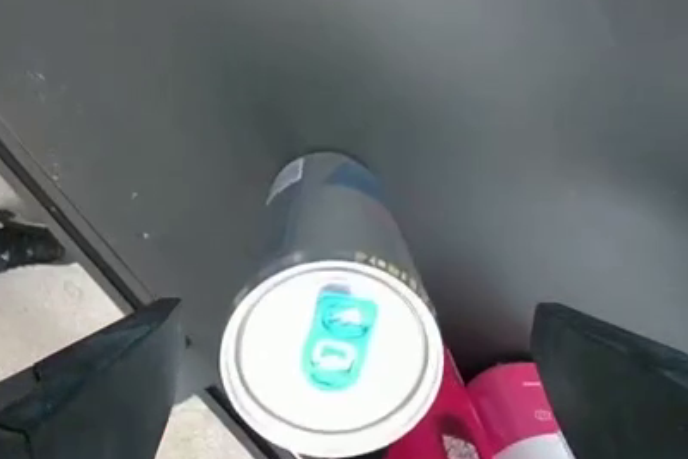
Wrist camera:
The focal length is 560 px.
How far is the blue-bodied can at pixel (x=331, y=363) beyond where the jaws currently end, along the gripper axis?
0.021 metres
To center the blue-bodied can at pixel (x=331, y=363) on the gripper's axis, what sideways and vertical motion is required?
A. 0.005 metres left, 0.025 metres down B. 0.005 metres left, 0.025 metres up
A
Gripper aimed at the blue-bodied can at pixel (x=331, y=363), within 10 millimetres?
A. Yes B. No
B
